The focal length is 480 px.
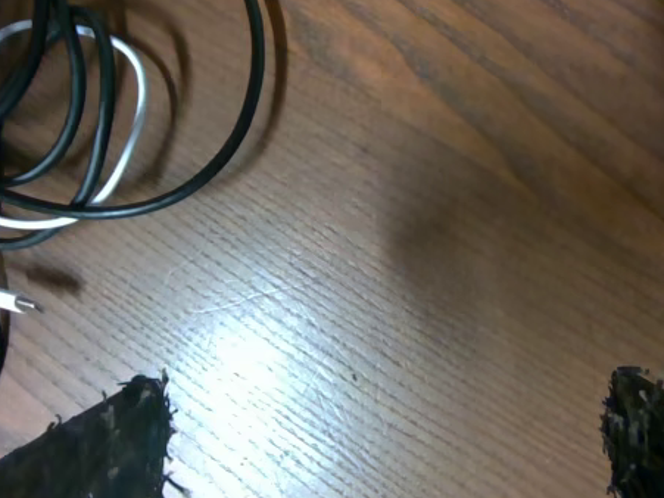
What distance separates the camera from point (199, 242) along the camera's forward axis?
18.8cm

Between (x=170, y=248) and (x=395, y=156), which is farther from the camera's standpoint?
(x=170, y=248)

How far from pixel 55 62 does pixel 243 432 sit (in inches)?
6.37

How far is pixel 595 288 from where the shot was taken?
159mm

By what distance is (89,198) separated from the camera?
19.0 centimetres

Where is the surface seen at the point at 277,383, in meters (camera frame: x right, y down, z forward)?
(-0.020, 0.052, 0.186)

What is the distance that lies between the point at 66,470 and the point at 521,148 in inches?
6.01

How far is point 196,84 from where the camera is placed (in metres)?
0.184

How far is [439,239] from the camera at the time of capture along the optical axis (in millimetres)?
169

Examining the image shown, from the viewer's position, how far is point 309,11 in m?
0.173

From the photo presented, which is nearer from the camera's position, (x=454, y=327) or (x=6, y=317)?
(x=454, y=327)

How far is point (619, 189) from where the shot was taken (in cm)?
15.5

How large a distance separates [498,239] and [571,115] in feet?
0.162

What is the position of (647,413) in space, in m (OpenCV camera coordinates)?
(0.055, 0.029, 0.078)

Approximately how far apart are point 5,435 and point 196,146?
14.7 cm

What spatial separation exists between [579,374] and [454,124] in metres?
0.100

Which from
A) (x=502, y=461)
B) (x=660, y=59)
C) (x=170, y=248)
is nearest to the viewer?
(x=660, y=59)

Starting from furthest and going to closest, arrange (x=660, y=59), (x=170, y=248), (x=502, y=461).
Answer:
(x=170, y=248), (x=502, y=461), (x=660, y=59)

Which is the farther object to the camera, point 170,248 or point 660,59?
point 170,248

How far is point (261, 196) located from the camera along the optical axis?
0.596 feet

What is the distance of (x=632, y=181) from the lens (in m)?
0.154

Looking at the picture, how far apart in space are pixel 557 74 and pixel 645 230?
62 mm

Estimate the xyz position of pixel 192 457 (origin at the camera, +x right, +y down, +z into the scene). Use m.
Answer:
(-0.055, 0.083, 0.195)
